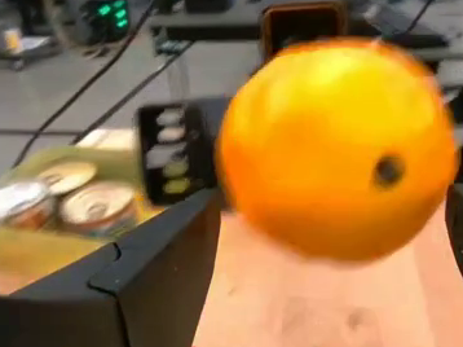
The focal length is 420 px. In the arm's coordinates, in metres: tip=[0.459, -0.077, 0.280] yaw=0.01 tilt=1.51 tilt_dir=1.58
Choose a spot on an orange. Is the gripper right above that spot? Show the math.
Orange: at (334, 149)
Spot straight below the gripper: (330, 200)
Gap right in the image ≈ 0.000 m
Gap up in the image ≈ -0.009 m, after correcting for the viewing angle (in raw pixels, the point is above the landing spot)
Image right, in the arm's axes = (cos(yaw), sin(yaw)) = (cos(0.01), sin(0.01)) = (1.000, 0.010)
Image up, in the arm's axes = (-sin(yaw), cos(yaw)) = (-0.010, 1.000)
Move = gap right * image right + gap up * image up = 0.000 * (1.000, 0.010) + (-0.009) * (-0.010, 1.000) = (0.000, -0.009) m
New position = tip + move = (0.459, -0.077) + (0.000, -0.009) = (0.459, -0.086) m
Distance to move = sqrt(0.000^2 + (-0.009)^2) = 0.009 m
Lined up (within 0.02 m)? 0.009 < 0.02, so yes
